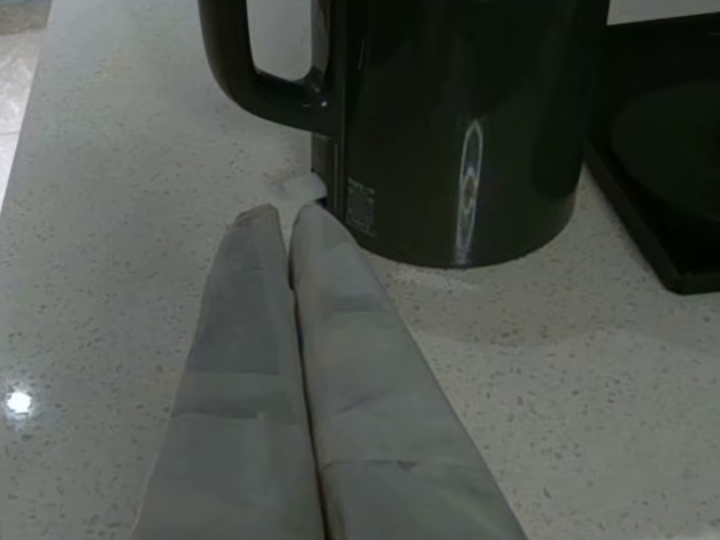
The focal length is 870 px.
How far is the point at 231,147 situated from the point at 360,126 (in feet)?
0.510

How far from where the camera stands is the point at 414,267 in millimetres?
478

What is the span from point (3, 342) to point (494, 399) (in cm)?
25.0

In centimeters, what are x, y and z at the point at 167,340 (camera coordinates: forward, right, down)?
(43.6, -9.9, 3.6)

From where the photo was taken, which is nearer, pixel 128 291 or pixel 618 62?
pixel 128 291

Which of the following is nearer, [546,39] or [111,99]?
[546,39]

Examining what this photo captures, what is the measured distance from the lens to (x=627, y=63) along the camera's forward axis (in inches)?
23.63

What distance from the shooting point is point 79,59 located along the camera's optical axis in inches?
26.60

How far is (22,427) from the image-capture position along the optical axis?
397 millimetres

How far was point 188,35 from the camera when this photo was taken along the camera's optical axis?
692mm

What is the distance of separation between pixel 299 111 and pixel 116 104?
0.794 ft

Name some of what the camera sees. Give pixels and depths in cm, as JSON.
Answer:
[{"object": "kettle", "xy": [471, 18], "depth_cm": 39.1}]

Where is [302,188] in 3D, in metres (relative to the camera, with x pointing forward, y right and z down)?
(0.529, -0.037, -0.049)

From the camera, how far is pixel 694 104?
550 millimetres

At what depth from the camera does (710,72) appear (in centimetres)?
59.0

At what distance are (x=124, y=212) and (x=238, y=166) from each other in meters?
0.080

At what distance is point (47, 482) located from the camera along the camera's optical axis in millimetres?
374

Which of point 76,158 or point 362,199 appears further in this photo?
point 76,158
